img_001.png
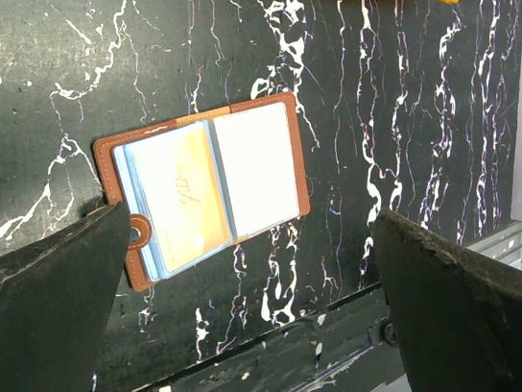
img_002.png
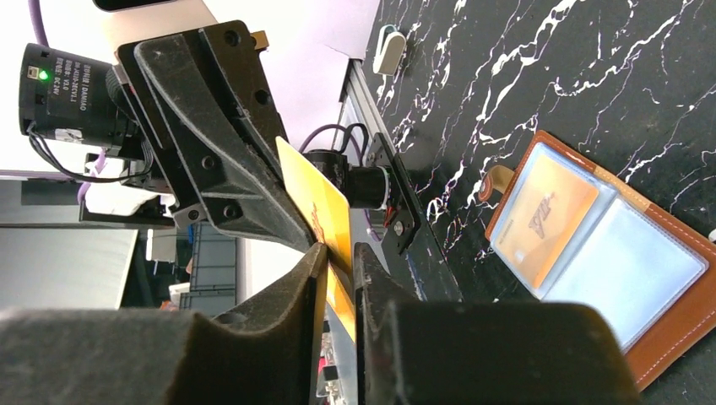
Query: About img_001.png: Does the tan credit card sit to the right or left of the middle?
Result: Left.
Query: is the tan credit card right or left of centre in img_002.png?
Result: Right.
